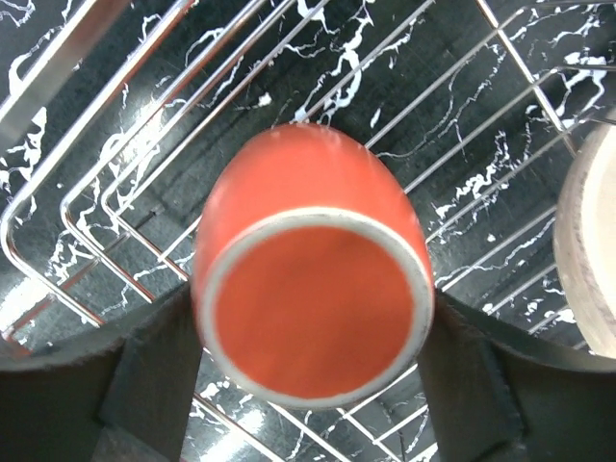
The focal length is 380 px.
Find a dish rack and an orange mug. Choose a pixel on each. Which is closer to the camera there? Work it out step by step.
Dish rack: pixel (96, 192), depth: about 20.9 cm
Orange mug: pixel (313, 289), depth: about 9.5 cm
Depths: 9.5 < 20.9
Closer: orange mug
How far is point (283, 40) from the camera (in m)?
0.188
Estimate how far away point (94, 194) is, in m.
0.210
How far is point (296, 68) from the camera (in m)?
0.193
